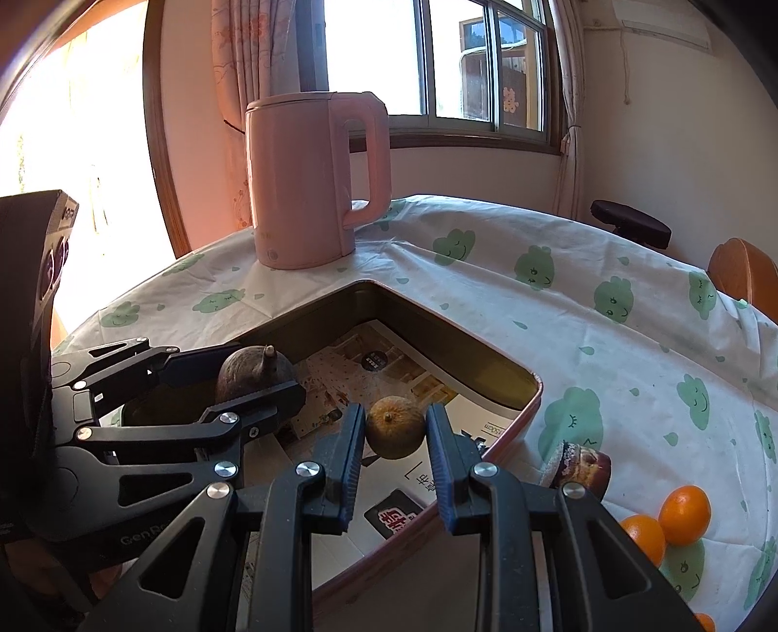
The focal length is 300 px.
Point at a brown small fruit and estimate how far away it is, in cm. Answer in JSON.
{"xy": [395, 429], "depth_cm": 10.8}
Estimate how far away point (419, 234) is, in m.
0.35
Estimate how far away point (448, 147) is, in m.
1.18
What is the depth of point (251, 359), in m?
0.14
